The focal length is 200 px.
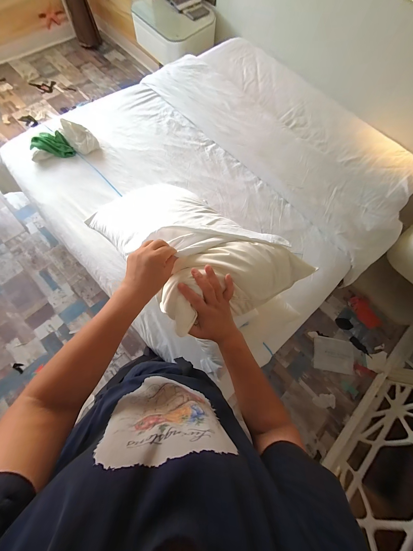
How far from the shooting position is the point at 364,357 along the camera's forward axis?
125.2cm

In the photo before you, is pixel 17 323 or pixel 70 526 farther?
pixel 17 323

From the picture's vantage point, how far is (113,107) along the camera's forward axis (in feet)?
3.84

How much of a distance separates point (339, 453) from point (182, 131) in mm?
1963

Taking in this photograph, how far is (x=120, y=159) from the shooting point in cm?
104.0

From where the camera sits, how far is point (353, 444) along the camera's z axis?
1037 millimetres

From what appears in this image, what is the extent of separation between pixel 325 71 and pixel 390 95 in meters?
0.53

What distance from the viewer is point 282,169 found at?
41.95 inches

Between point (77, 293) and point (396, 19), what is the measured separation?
2.57 meters

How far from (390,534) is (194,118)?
2065 millimetres

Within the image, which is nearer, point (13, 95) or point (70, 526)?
point (70, 526)

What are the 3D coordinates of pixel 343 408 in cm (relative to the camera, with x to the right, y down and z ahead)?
(80.8, 78.3, 116.2)

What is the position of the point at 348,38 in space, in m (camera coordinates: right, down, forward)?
(0.989, -1.656, 1.382)

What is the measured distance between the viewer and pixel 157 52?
1421 millimetres

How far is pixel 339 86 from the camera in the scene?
153.4 cm

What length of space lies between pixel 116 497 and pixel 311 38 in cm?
246.2

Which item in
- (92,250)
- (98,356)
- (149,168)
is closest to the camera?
(98,356)

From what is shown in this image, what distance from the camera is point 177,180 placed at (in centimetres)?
103.9

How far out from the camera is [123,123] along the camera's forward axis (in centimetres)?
113.0

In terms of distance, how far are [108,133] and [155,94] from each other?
0.41 m

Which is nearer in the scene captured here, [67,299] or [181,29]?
[67,299]

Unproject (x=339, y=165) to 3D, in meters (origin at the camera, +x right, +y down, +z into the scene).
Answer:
(0.741, -0.608, 1.097)

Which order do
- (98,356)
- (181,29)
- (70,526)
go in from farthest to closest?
(181,29) → (98,356) → (70,526)
